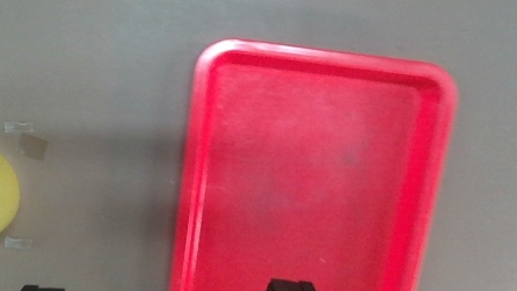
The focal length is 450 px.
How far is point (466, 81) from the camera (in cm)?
47.5
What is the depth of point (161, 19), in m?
0.460
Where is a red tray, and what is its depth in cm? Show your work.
Pixel: (315, 147)
Edges: (182, 188), (430, 218)
Size in the image = √((430 − 182)² + (218 − 188)²) = 250 px
Real size ≈ 26.4 cm
Depth = focal length × real size / size in the image = 450 × 26.4 / 250 = 47.5 cm
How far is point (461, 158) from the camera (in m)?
0.490
